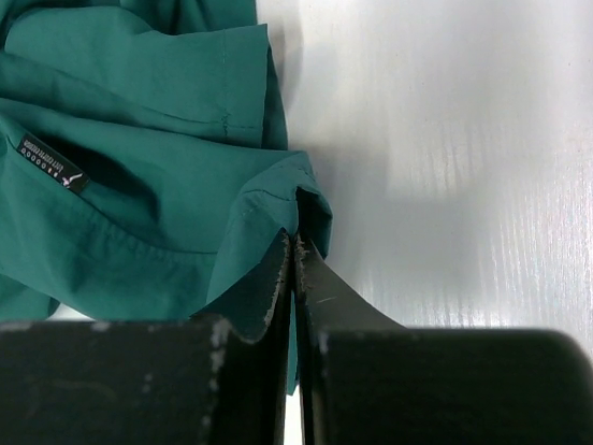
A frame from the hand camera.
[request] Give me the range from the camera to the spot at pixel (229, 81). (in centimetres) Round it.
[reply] About 20 centimetres
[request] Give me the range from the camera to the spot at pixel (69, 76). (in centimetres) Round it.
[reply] About 24 centimetres
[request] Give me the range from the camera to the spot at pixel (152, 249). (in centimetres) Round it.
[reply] About 23 centimetres
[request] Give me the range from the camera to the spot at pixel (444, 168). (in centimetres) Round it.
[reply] About 18 centimetres
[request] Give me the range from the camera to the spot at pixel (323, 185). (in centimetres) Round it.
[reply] About 21 centimetres
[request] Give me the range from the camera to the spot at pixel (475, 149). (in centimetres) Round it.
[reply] About 17 centimetres
